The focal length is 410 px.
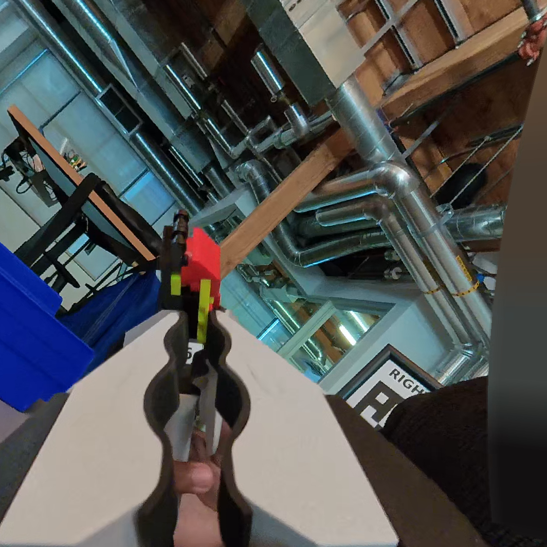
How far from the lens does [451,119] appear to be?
133.33 inches

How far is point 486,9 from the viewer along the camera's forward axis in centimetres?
291.6

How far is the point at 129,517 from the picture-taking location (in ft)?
0.190

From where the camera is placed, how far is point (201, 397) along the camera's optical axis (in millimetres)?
223

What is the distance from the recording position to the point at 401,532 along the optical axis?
0.063 m

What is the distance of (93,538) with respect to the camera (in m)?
0.054

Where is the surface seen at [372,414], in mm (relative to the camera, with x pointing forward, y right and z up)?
(872, 202, -306)

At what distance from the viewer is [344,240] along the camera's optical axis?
3897mm

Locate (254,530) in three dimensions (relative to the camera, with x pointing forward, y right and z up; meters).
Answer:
(0.063, -0.003, -0.044)

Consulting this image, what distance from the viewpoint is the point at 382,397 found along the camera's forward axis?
889 mm

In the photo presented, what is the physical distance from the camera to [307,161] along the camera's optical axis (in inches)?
130.87
